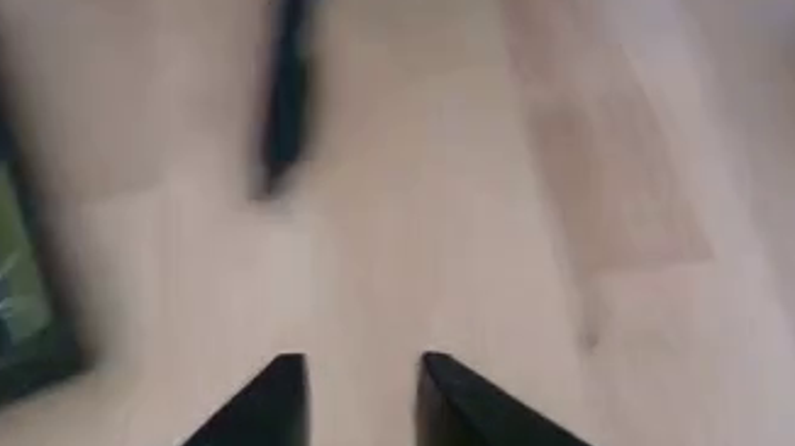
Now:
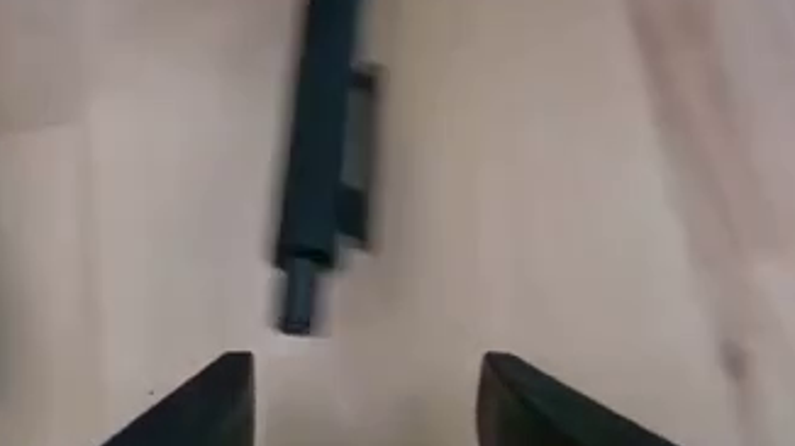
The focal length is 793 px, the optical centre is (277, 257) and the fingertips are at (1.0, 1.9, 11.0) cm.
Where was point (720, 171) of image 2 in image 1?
[580, 215]
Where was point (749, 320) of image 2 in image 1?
[600, 311]
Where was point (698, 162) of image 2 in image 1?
[566, 208]
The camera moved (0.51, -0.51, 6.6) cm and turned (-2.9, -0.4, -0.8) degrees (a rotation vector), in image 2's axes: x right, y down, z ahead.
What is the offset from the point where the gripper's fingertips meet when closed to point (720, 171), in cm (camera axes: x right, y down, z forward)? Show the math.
In image 1: (580, 215)
Lens distortion: small
With the camera's turn undone = (580, 215) rotated by (2.9, 0.4, 0.8) degrees = (588, 179)
Parallax in x = 588 - 720 = -132 px
Pixels from centre = 588 - 277 = 311 px
Depth = (focal length × move right - pixels from centre × move ahead) / parallax = (793 × 0.51 - 311 × 6.6) / (-132) = (404.43 - 2052.6) / (-132) = -1648.17 / (-132) = 12.5 cm
Right of the camera = (x - centre x) × depth / focal length = (720 - 277) × 12.5 / 793 = 7.0 cm
Down from the camera = (y - centre y) × depth / focal length = (171 - 257) × 12.5 / 793 = -1.4 cm
Offset = (right, down, depth) - fingertips = (7.0, -1.4, 12.5) - (1.0, 1.9, 11.0) = (6.0, -3.3, 1.5) cm
Is that point where the fingertips would close? no
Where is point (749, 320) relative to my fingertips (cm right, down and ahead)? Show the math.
In image 1: (600, 311)
Lens distortion: small
With the camera's turn undone = (600, 311) rotated by (2.9, 0.4, 0.8) degrees = (605, 275)
Parallax in x = 605 - 749 = -144 px
Pixels from centre = 605 - 277 = 328 px
Depth = (focal length × move right - pixels from centre × move ahead) / parallax = (793 × 0.51 - 328 × 6.6) / (-144) = (404.43 - 2164.8) / (-144) = -1760.37 / (-144) = 12.2 cm
Right of the camera = (x - centre x) × depth / focal length = (749 - 277) × 12.2 / 793 = 7.3 cm
Down from the camera = (y - centre y) × depth / focal length = (320 - 257) × 12.2 / 793 = 1.0 cm
Offset = (right, down, depth) - fingertips = (7.3, 1.0, 12.2) - (1.0, 1.9, 11.0) = (6.3, -0.9, 1.2) cm
Is that point where the fingertips would close? no
